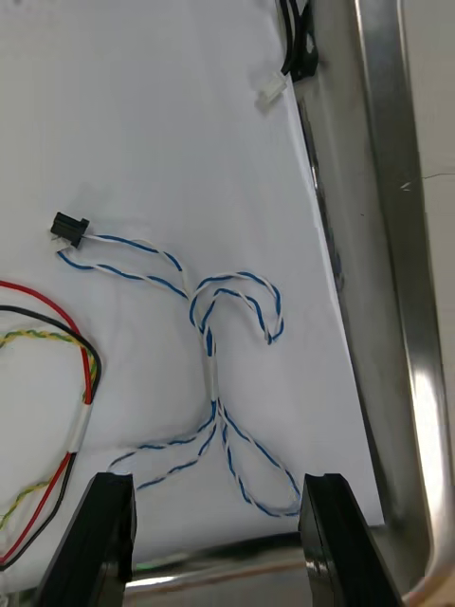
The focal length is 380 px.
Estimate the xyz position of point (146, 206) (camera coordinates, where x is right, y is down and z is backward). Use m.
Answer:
(-0.025, -0.033, -0.129)

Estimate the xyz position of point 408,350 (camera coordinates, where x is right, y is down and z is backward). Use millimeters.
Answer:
(59, 15, -115)

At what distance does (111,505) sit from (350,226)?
0.344ft

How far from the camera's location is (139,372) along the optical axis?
0.484ft

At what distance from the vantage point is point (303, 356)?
14.5cm

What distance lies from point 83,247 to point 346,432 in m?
0.127

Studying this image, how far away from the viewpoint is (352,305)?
0.135 meters

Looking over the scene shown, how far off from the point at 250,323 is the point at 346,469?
0.080m

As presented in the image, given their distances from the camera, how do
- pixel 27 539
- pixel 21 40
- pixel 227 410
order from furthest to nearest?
pixel 27 539, pixel 227 410, pixel 21 40

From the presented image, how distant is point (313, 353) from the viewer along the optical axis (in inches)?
5.71

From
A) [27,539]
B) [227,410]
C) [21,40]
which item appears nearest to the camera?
[21,40]

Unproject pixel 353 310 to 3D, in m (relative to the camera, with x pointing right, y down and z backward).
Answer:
(0.048, 0.003, -0.135)

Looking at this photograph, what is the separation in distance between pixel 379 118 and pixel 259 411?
111 mm

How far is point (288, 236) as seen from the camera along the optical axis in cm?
13.2

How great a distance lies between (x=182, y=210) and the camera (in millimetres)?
129

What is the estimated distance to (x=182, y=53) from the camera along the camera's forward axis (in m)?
0.115

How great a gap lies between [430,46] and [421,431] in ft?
0.409

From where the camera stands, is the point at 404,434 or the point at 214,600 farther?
the point at 214,600

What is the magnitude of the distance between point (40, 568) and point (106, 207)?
17.6cm

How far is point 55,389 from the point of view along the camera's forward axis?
150 mm

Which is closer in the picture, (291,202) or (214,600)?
(291,202)

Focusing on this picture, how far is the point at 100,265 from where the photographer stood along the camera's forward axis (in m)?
0.135

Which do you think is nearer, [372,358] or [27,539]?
[372,358]
